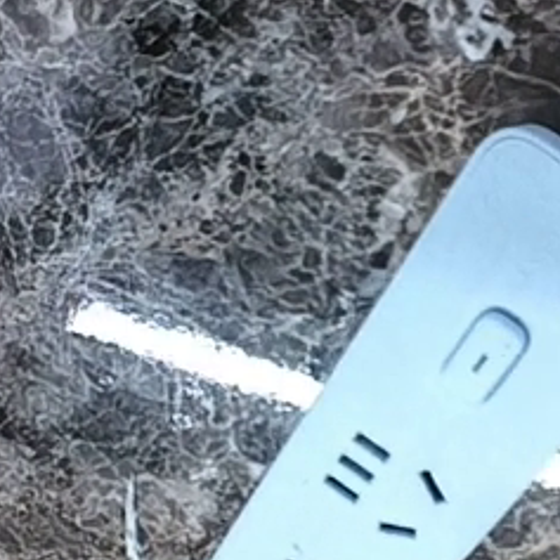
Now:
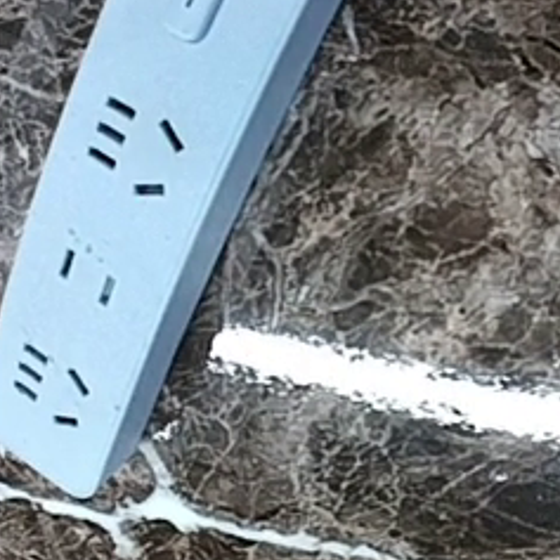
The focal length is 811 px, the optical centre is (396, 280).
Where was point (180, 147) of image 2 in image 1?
[441, 500]
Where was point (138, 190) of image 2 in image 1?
[383, 527]
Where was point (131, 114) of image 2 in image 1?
[384, 456]
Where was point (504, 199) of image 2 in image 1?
out of view
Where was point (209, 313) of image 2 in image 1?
out of view
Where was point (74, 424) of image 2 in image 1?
out of view
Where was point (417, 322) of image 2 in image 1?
out of view
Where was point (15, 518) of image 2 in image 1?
out of view
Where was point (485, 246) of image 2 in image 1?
out of view
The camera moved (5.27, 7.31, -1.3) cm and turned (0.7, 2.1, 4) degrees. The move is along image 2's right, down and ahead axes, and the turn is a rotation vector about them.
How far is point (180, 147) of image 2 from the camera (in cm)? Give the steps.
Same point in image 1: (441, 500)
Lens distortion: too large to triangulate
Depth ≈ 16.9 cm
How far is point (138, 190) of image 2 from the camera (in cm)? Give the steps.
Same point in image 1: (383, 527)
Lens distortion: too large to triangulate
Depth ≈ 17.4 cm
